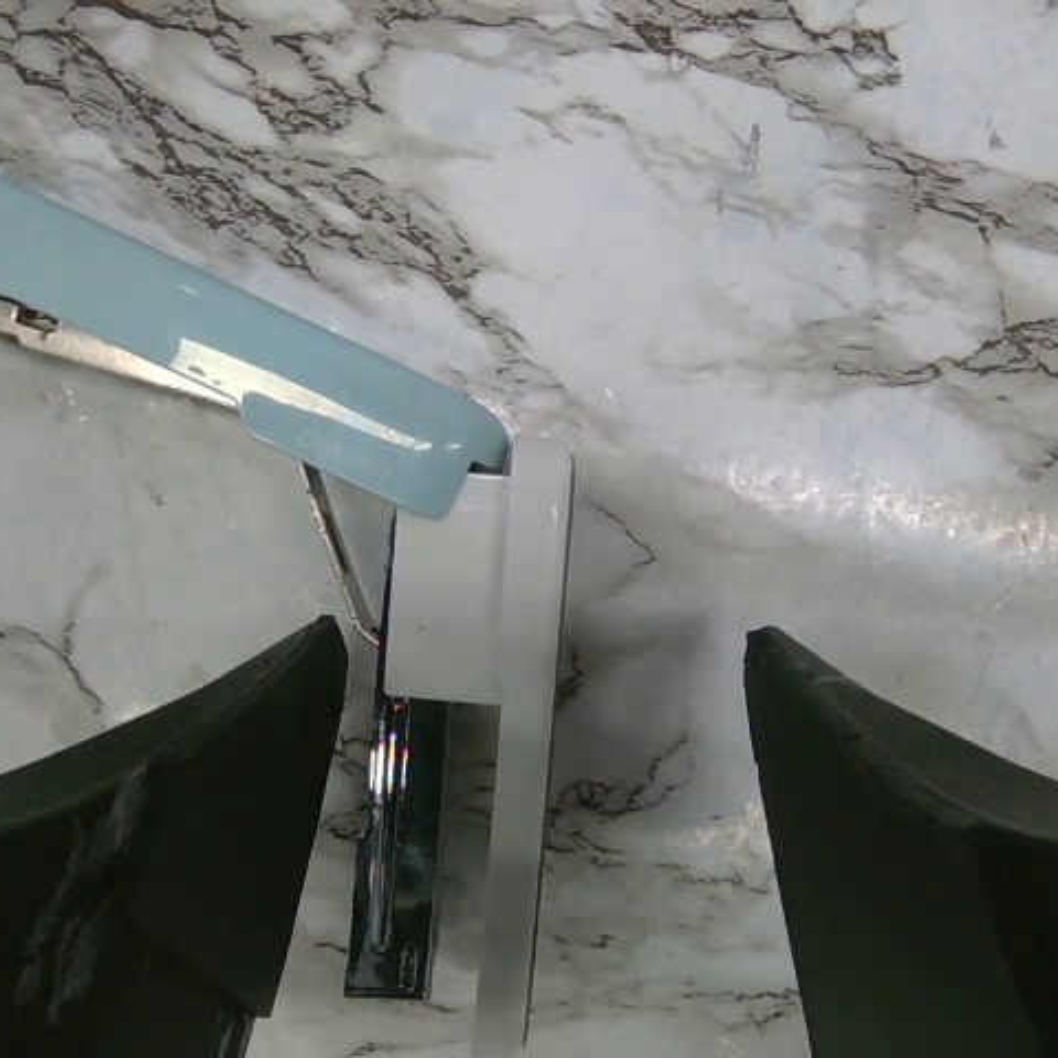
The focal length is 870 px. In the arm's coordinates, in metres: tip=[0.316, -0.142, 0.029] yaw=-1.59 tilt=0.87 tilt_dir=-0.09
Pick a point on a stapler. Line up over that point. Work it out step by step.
Stapler: at (31, 274)
Where the gripper would land: (542, 648)
Offset right in the picture ≈ -0.079 m
Offset up in the picture ≈ 0.059 m
Picture right, in the arm's axes = (cos(yaw), sin(yaw)) = (cos(-1.59), sin(-1.59)) = (-0.019, -1.000)
Picture up, in the arm's axes = (-sin(yaw), cos(yaw)) = (1.000, -0.019)
Move = offset right × picture right + offset up × picture up = -0.079 × (-0.019, -1.000) + 0.059 × (1.000, -0.019) = (0.061, 0.078) m
Target = tip + move = (0.316, -0.142) + (0.061, 0.078) = (0.377, -0.064) m
Distance to move = √(0.061² + 0.078²) = 0.099 m
Lined up to begin with (within 0.02 m)? 0.099 ≥ 0.02, so no
